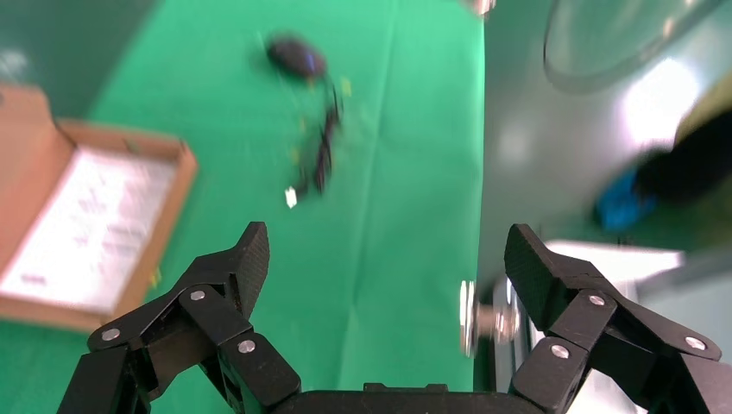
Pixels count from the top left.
How do pixel (496, 240) and pixel (671, 353) compare, which is closer to the camera?
pixel (671, 353)
Tell me if pixel (419, 216) is nearer to the camera than 230mm. Yes or no?
No.
Which is farther out, pixel (278, 106) or pixel (526, 259)?
pixel (278, 106)
Which is nearer in depth, pixel (158, 348) or pixel (384, 129)?
pixel (158, 348)
